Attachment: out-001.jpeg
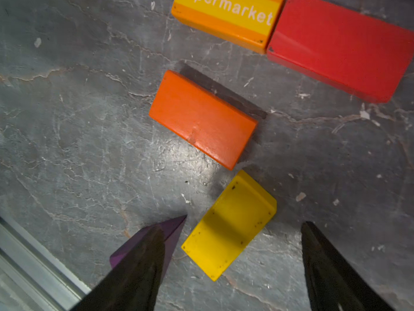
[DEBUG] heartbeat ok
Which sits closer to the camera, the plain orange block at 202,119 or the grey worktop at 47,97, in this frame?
plain orange block
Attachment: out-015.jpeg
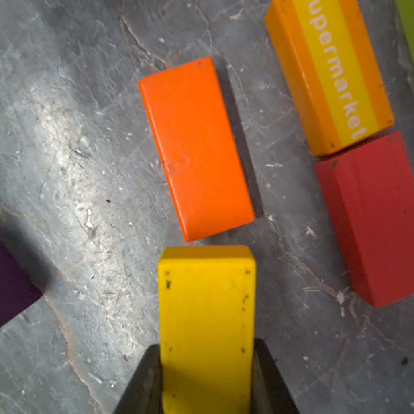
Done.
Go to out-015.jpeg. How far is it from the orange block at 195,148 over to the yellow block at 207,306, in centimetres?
5.3
